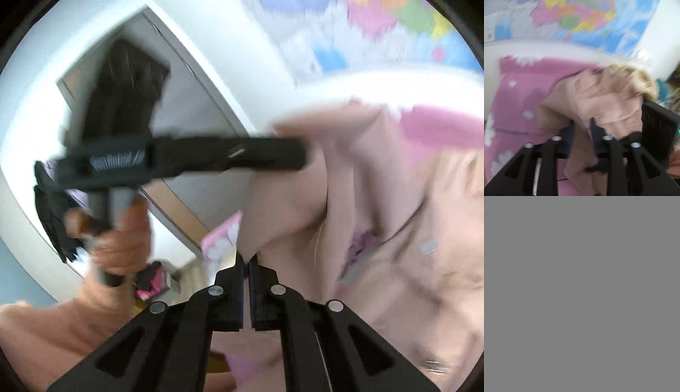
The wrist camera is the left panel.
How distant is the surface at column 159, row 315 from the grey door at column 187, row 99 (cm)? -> Roughly 128.7 cm
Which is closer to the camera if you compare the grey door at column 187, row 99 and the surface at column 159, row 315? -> The surface at column 159, row 315
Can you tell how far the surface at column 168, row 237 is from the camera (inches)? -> Roughly 58.2 in
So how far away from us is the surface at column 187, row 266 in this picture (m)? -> Roughly 1.693 m
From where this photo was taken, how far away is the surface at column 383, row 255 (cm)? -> Roughly 14.7 cm
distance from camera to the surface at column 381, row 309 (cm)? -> Roughly 11.6 cm
